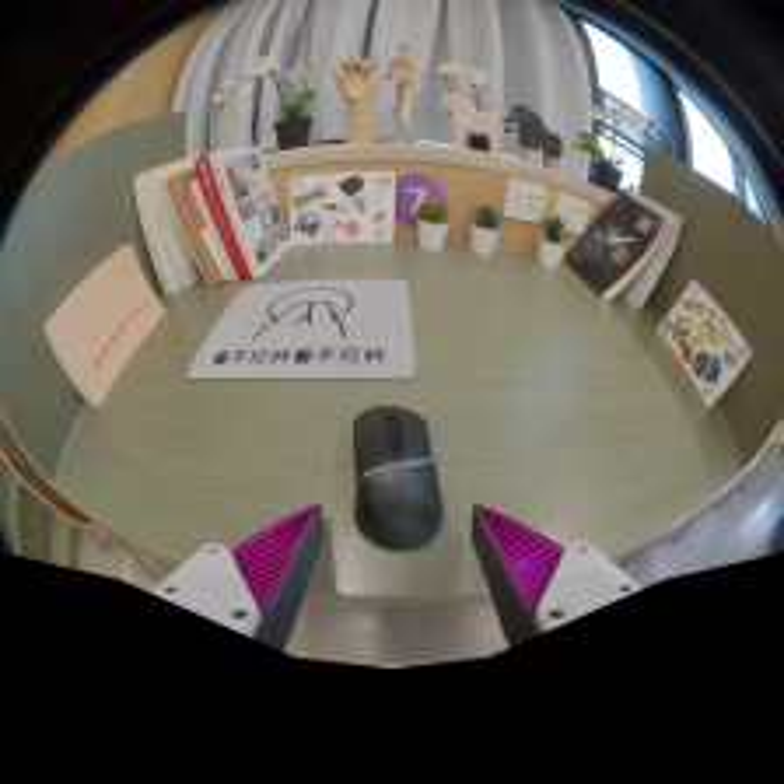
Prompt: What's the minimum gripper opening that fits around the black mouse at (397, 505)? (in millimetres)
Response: 49 mm

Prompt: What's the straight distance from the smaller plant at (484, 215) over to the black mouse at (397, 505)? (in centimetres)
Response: 53.4 cm

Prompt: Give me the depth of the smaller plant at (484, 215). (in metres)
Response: 0.488 m

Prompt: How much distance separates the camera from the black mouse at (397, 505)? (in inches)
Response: 7.0 in

